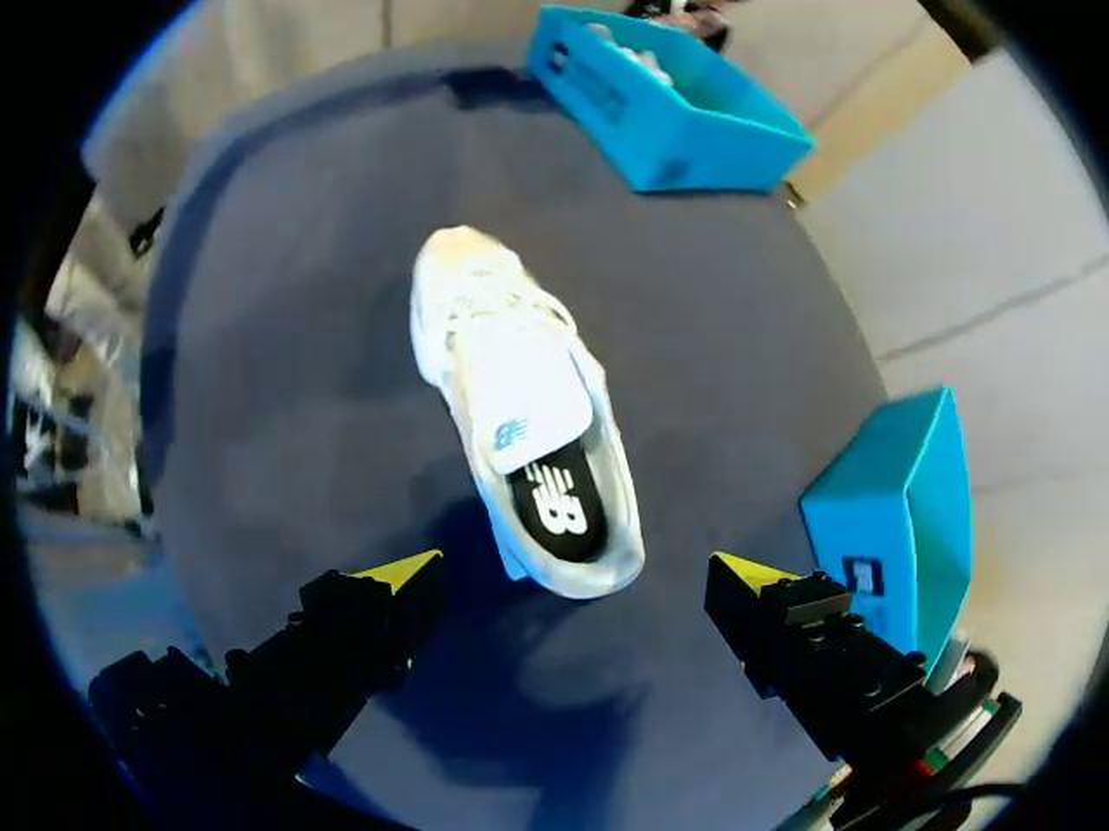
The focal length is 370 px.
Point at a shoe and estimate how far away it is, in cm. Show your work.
Location: (498, 347)
Edges: (462, 439), (603, 377)
Apparent size = √((603 - 462)² + (439 - 377)²) = 154 px
Physical size ≈ 8.8 cm
Distance from the camera = focal length · physical size / apparent size = 370 · 8.8 / 154 = 21.1 cm
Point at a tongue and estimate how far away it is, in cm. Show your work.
Location: (529, 402)
Edges: (470, 411), (575, 366)
Apparent size = √((575 - 470)² + (411 - 366)²) = 114 px
Physical size ≈ 6.2 cm
Distance from the camera = focal length · physical size / apparent size = 370 · 6.2 / 114 = 20.1 cm
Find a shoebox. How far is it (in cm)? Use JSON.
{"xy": [711, 130], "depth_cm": 28.2}
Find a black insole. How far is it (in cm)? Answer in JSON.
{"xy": [557, 497], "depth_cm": 24.6}
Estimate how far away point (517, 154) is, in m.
0.34
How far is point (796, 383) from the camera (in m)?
0.39
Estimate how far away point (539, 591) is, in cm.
26.8
